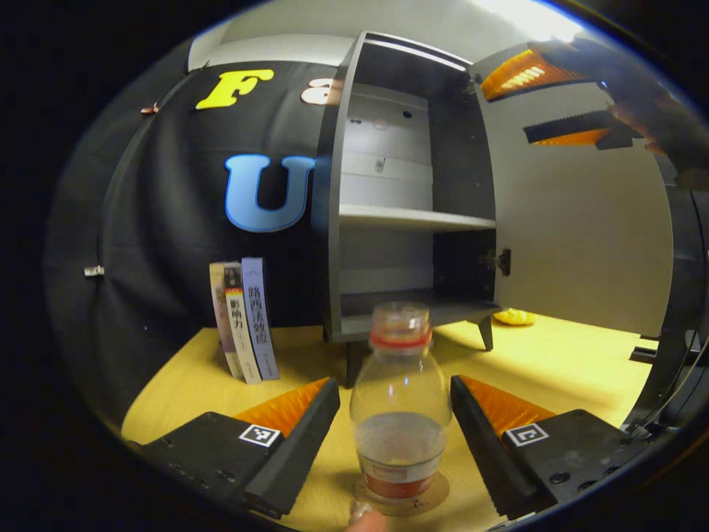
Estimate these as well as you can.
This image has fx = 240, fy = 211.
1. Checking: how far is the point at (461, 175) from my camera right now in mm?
560mm.
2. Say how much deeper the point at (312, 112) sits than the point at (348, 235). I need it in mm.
124mm.
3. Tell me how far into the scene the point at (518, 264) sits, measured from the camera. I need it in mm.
392mm.
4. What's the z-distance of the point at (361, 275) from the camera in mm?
642mm.
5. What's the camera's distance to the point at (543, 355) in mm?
399mm.
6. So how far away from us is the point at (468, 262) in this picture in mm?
540mm.
